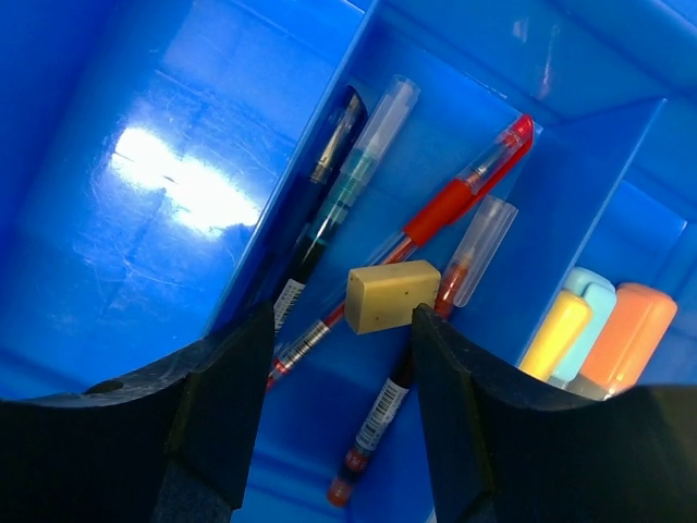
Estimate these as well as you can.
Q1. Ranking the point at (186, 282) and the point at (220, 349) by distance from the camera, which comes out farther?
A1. The point at (186, 282).

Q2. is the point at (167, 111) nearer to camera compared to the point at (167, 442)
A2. Nope.

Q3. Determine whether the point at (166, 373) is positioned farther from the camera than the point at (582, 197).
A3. Nope.

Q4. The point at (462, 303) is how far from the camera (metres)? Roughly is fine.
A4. Approximately 0.16 meters.

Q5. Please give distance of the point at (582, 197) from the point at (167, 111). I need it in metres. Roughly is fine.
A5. Approximately 0.14 meters.

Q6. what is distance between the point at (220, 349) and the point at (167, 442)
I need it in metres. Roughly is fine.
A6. Approximately 0.03 meters.

